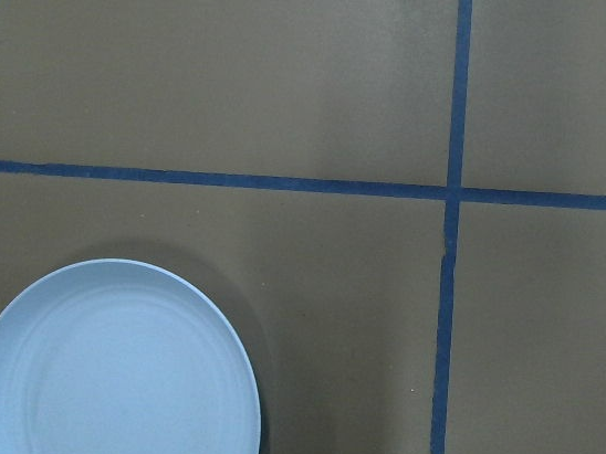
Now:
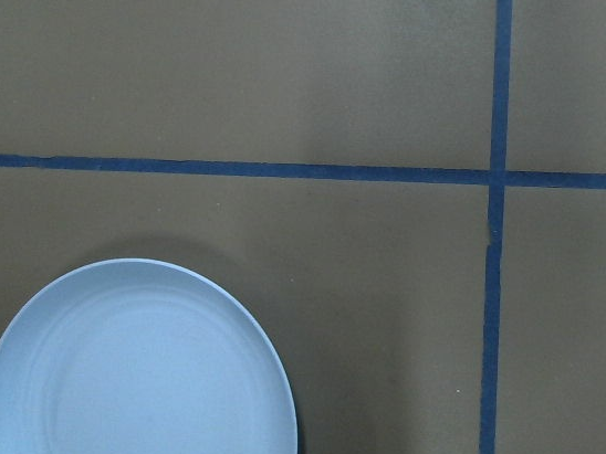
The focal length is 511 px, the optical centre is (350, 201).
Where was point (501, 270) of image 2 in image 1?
[455, 278]
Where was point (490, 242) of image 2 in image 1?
[445, 253]
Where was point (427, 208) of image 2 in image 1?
[389, 220]
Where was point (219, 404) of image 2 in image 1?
[191, 399]
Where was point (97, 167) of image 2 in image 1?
[87, 174]
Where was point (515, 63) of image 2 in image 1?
[472, 90]
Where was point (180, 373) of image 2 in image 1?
[156, 369]
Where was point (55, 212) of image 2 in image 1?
[46, 215]
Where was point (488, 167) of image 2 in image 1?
[445, 183]
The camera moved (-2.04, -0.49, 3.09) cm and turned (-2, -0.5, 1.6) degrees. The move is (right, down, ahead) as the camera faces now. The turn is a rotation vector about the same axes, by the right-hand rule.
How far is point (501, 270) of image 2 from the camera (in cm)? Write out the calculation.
Match in image 1: (455, 278)
Lens distortion: small
Corrected for the turn = (455, 278) rotated by (2, 0.5, -1.6) degrees = (461, 257)
Disparity in x = 461 - 501 = -40 px
Pixels from centre = 461 - 350 = 111 px
Depth = (focal length × move right - pixels from centre × move ahead) / disparity = (511 × (-2.04) - 111 × 3.09) / (-40) = (-1042.44 - 342.99) / (-40) = -1385.43 / (-40) = 34.6 cm
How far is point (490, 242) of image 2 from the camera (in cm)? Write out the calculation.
Match in image 1: (445, 253)
Lens distortion: small
Corrected for the turn = (445, 253) rotated by (2, 0.5, -1.6) degrees = (451, 232)
Disparity in x = 451 - 490 = -39 px
Pixels from centre = 451 - 350 = 101 px
Depth = (focal length × move right - pixels from centre × move ahead) / disparity = (511 × (-2.04) - 101 × 3.09) / (-39) = (-1042.44 - 312.09) / (-39) = -1354.53 / (-39) = 34.7 cm
